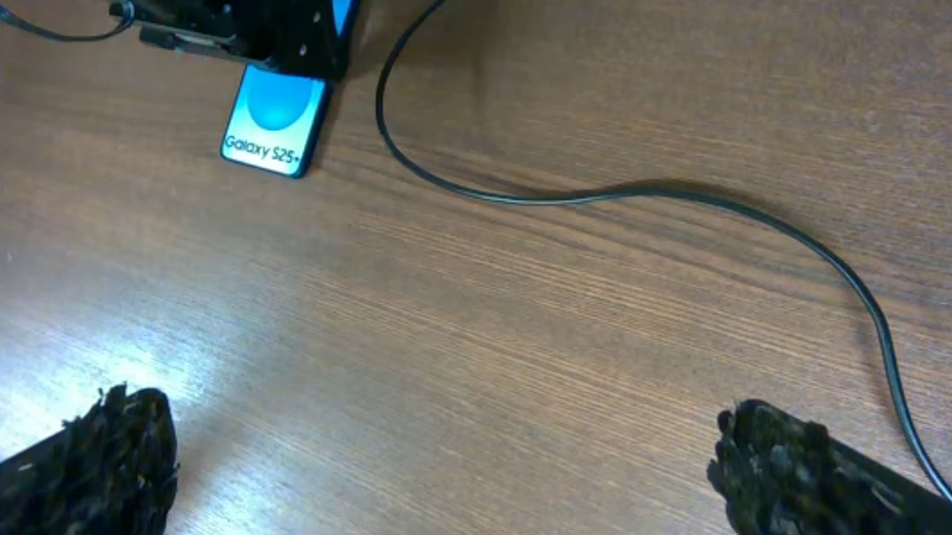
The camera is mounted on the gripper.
which way to nudge the arm for the phone, left or right Left
How far in front of the tool tip does the phone sit along the tool axis, ignoring sideways offset, in inches? Approx. 12.6 inches
